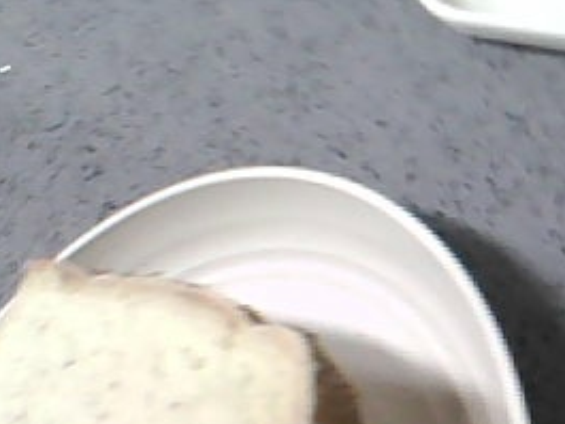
Compute the depth of the spot at pixel 478,122 in camera coordinates. I need it in centimetres.
Answer:
27.2
What is the depth value of the spot at pixel 527,248 (centimetres)?
Answer:
24.4
At what distance from the camera does the spot at pixel 146,386 appear (centimetres)?
Answer:
21.9
Checking: how far is the spot at pixel 497,254 from my camera right now (centimetres)?
Answer:
24.8
In this photo, does the spot at pixel 128,216 lie less than 70 cm from the point the shot was taken from? (Y/N)
Answer:
Y
Can you tell how far the spot at pixel 391,395 is from the camera (centimetres)?
Answer:
24.2
What is the Euclidean distance between the spot at pixel 391,395 and the spot at pixel 146,386 (centimetres)?
Answer:
5.9
